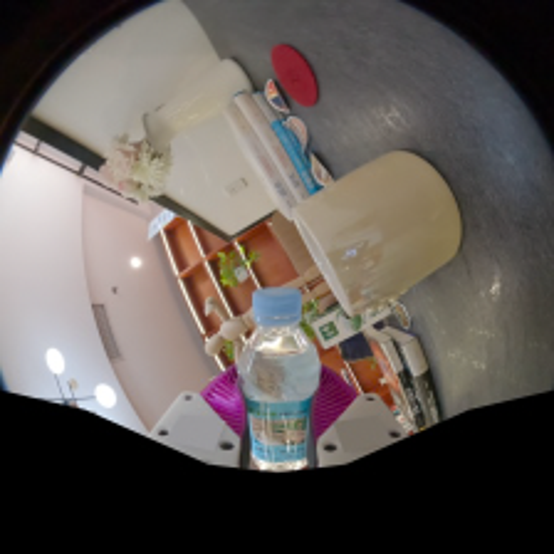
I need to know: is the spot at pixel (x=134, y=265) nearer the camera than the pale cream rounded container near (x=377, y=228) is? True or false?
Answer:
false
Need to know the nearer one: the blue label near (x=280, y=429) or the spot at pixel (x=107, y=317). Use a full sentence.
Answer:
Out of the blue label near (x=280, y=429) and the spot at pixel (x=107, y=317), closest to the camera is the blue label near (x=280, y=429).
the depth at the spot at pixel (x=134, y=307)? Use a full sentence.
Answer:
The distance from the camera to the spot at pixel (x=134, y=307) is 173cm.
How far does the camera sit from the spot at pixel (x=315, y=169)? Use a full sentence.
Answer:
The camera sees the spot at pixel (x=315, y=169) at a depth of 29cm.
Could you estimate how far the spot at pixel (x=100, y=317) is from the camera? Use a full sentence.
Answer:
In this image, the depth of the spot at pixel (x=100, y=317) is roughly 128cm.
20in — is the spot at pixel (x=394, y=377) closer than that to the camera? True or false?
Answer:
true
